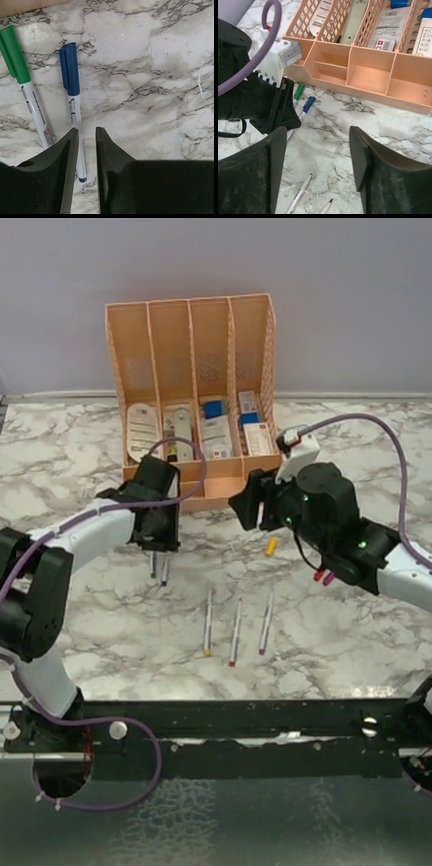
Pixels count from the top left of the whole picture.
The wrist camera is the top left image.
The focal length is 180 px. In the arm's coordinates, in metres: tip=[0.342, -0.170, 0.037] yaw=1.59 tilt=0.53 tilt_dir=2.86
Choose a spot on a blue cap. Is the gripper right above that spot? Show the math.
Blue cap: pixel (69, 67)
Going straight down, the gripper lands at: (83, 120)
Offset right in the image ≈ -0.011 m
Offset up in the image ≈ 0.053 m
Image right, in the arm's axes = (cos(yaw), sin(yaw)) = (cos(1.59), sin(1.59)) = (-0.019, 1.000)
Image up, in the arm's axes = (-sin(yaw), cos(yaw)) = (-1.000, -0.019)
Move = offset right · image right + offset up · image up = -0.011 · (-0.019, 1.000) + 0.053 · (-1.000, -0.019) = (-0.053, -0.012) m
New position = tip + move = (0.342, -0.170) + (-0.053, -0.012) = (0.289, -0.182) m
Length of the move = √((-0.053)² + (-0.012)²) = 0.054 m
Lined up (within 0.02 m)? 0.054 ≥ 0.02, so no
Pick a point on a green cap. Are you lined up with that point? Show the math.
Green cap: pixel (13, 53)
Going straight down, the gripper lands at: (83, 120)
Offset right in the image ≈ -0.051 m
Offset up in the image ≈ 0.064 m
Image right, in the arm's axes = (cos(yaw), sin(yaw)) = (cos(1.59), sin(1.59)) = (-0.019, 1.000)
Image up, in the arm's axes = (-sin(yaw), cos(yaw)) = (-1.000, -0.019)
Move = offset right · image right + offset up · image up = -0.051 · (-0.019, 1.000) + 0.064 · (-1.000, -0.019) = (-0.063, -0.052) m
New position = tip + move = (0.342, -0.170) + (-0.063, -0.052) = (0.279, -0.222) m
Length of the move = √((-0.063)² + (-0.052)²) = 0.082 m
Lined up (within 0.02 m)? 0.082 ≥ 0.02, so no
